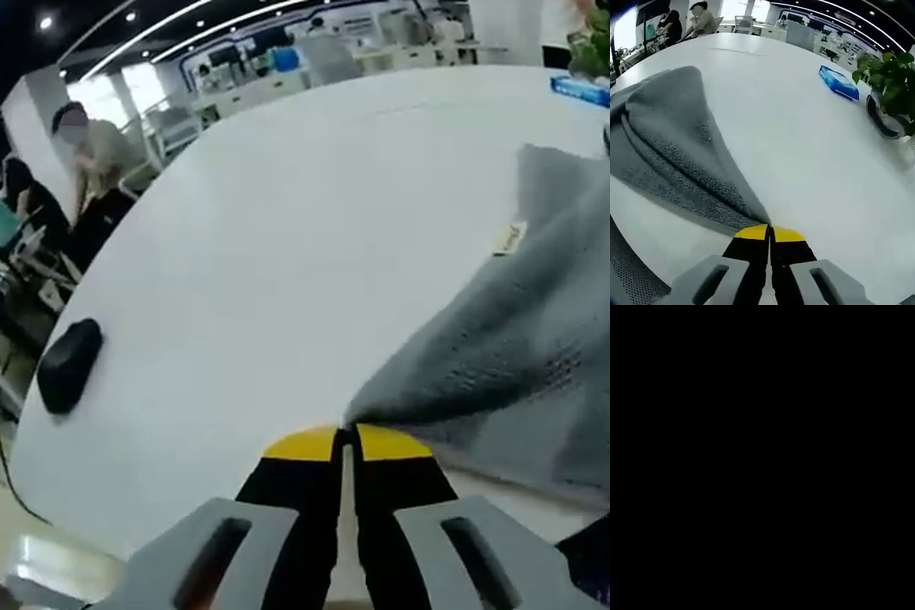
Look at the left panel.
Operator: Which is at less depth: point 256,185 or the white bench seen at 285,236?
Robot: The white bench seen at 285,236.
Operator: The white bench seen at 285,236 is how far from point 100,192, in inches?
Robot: 67.4 inches.
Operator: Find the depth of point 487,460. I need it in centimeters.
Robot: 9.5 centimeters.
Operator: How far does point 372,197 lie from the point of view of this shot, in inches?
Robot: 9.9 inches.
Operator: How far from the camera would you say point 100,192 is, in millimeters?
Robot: 1374 millimeters.
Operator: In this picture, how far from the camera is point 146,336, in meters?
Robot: 0.227 meters.
